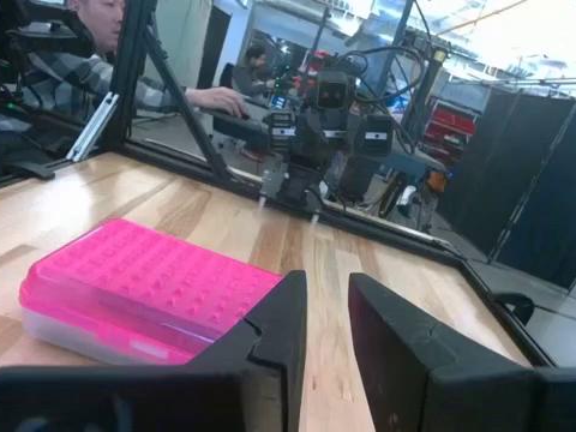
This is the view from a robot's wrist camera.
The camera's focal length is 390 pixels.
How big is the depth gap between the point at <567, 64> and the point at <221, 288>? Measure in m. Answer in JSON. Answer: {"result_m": 3.916}
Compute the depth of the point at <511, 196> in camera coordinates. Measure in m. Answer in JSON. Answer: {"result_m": 3.808}
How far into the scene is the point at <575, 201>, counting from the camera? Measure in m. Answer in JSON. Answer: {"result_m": 3.562}
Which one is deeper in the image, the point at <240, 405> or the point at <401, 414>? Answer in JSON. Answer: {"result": "point at <401, 414>"}
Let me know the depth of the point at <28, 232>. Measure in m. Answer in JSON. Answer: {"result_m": 0.418}
